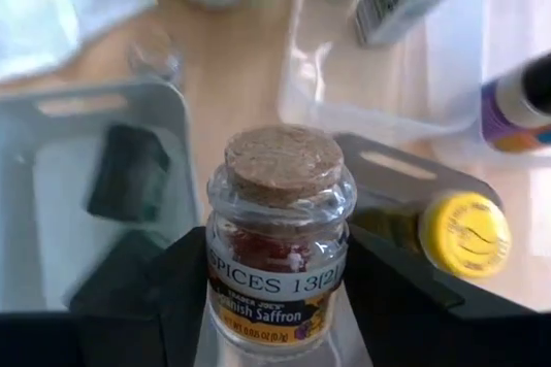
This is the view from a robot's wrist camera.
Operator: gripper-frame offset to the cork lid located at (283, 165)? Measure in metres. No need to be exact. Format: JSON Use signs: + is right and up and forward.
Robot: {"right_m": 0.00, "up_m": 0.03, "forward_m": -0.02}
